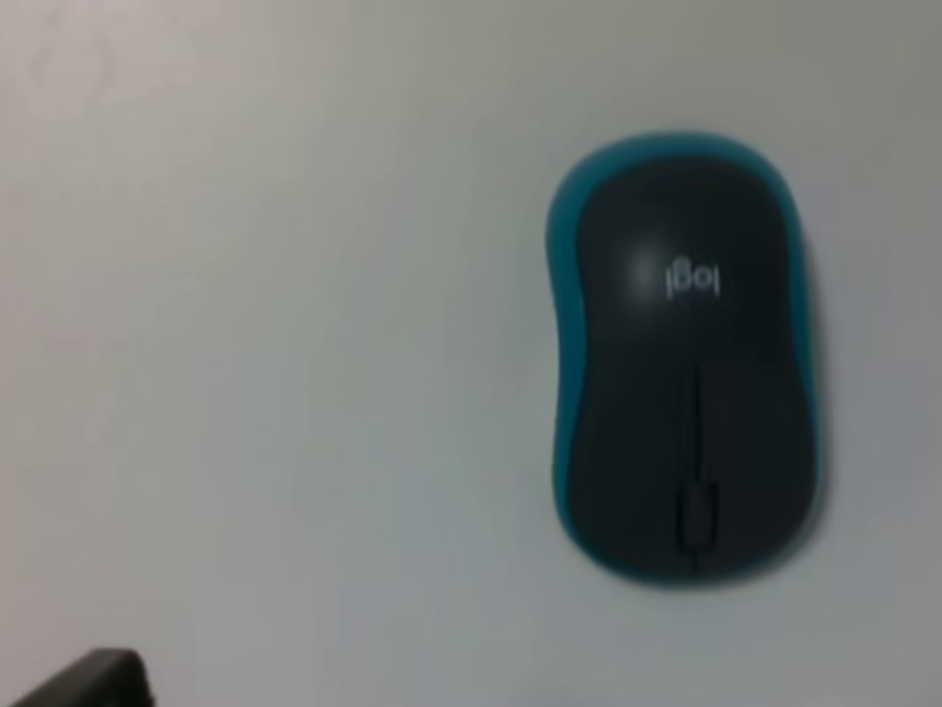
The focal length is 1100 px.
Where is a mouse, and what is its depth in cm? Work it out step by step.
Pixel: (685, 354)
Edge pixels: (682, 132), (693, 585)
Apparent size = √((693 − 682)² + (585 − 132)²) = 453 px
Actual size ≈ 9.4 cm
Depth = focal length × actual size / apparent size = 1100 × 9.4 / 453 = 22.8 cm
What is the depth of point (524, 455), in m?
0.261
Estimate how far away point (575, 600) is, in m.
0.264
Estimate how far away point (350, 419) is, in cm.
25.8
